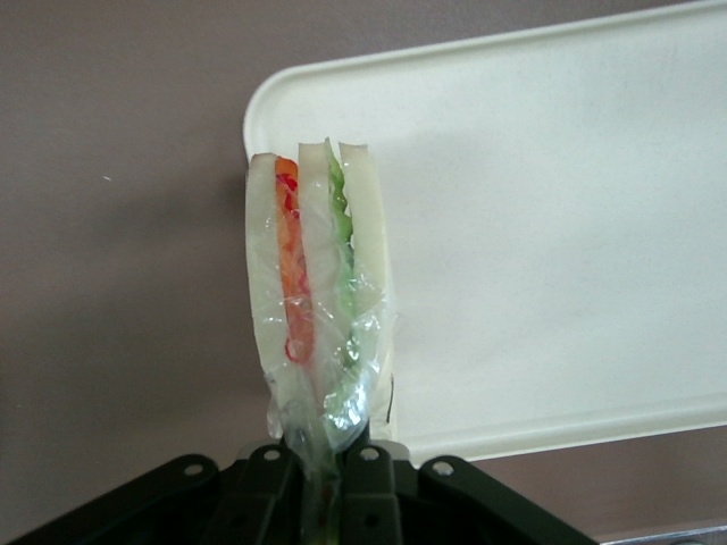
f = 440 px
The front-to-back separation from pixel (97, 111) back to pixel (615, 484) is ten centimetres.
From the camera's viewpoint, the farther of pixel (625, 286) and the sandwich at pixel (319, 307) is pixel (625, 286).
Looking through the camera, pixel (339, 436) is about twelve centimetres away.
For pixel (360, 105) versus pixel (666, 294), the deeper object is pixel (666, 294).
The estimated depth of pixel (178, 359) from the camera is twenty-nine centimetres.
